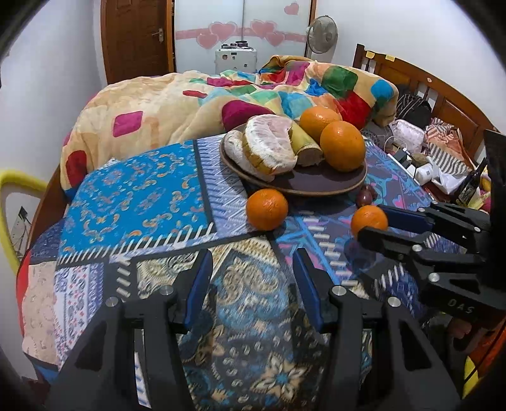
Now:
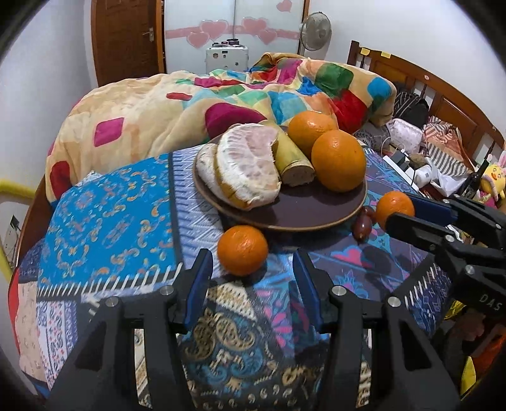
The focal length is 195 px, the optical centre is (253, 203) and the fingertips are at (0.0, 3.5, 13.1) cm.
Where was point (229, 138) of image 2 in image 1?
[254, 123]
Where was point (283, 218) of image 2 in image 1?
[299, 187]
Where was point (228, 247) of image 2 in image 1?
[256, 204]
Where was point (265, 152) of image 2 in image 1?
[283, 135]
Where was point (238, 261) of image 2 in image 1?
[264, 216]
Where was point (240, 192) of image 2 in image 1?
[267, 160]
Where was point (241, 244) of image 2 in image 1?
[267, 200]
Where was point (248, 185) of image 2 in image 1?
[273, 155]
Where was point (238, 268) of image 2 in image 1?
[264, 222]
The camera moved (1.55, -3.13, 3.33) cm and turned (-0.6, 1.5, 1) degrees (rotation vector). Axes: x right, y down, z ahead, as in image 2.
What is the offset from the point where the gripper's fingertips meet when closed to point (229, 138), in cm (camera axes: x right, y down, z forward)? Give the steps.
Same point in image 1: (254, 123)
Lens distortion: too large to triangulate
Estimated depth: about 16.3 cm
Right of the camera: about -2.1 cm
Down from the camera: about -5.7 cm
Offset = (right, down, depth) - fingertips = (-2.1, -5.7, 16.3) - (0.0, 3.5, 13.1) = (-2.1, -9.2, 3.2) cm
Between the fingers? no
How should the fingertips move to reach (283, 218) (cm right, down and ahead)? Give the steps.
Same point in image 1: (299, 187)
Lens distortion: small
With the camera's turn undone = (299, 187) rotated by (0.6, -1.5, -1) degrees = (293, 184)
Disparity in y = 184 - 218 = -34 px
Pixels from centre = 184 - 203 = -19 px
Depth = (focal length * move down - pixels from centre * move ahead) / disparity = (195 * (-3.13) - (-19) * 3.33) / (-34) = (-610.35 - (-63.27)) / (-34) = -547.08 / (-34) = 16.1 cm
Right of the camera = (x - centre x) * depth / focal length = (283 - 253) * 16.1 / 195 = 2.5 cm
Down from the camera = (y - centre y) * depth / focal length = (218 - 203) * 16.1 / 195 = 1.2 cm
Offset = (right, down, depth) - fingertips = (2.5, 1.2, 16.1) - (0.0, 3.5, 13.1) = (2.5, -2.3, 3.0) cm
Between the fingers? no
